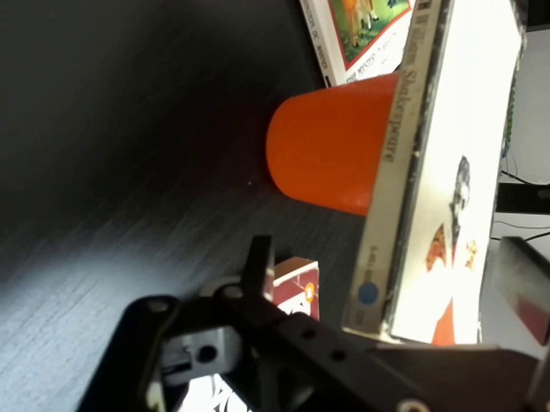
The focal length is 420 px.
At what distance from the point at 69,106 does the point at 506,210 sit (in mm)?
1013

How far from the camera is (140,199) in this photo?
166 millimetres

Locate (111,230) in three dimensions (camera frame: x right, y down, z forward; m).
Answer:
(-0.059, 0.009, 0.158)

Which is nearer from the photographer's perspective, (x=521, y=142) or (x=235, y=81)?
(x=235, y=81)

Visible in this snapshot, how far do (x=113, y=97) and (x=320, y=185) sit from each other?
0.326 feet

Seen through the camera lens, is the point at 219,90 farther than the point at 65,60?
Yes

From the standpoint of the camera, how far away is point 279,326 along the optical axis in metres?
0.093

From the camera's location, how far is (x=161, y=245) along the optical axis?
0.576 feet

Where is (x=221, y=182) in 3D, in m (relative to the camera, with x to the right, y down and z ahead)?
(-0.025, -0.011, 0.198)

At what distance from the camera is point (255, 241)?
0.149 metres

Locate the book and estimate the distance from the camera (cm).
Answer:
(441,171), 14.4 cm

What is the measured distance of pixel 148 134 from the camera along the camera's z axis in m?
0.167

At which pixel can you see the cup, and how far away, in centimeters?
[329, 149], 19.4 centimeters

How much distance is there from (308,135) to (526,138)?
1.000 meters

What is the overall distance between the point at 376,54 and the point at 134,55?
185mm

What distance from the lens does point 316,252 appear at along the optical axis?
26.9 centimetres

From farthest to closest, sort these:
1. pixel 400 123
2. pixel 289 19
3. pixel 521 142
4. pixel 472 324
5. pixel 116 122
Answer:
pixel 521 142, pixel 289 19, pixel 472 324, pixel 116 122, pixel 400 123

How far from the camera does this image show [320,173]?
20.2 cm

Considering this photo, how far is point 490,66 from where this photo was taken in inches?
7.30

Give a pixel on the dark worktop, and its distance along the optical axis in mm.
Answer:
[106,114], 153 mm
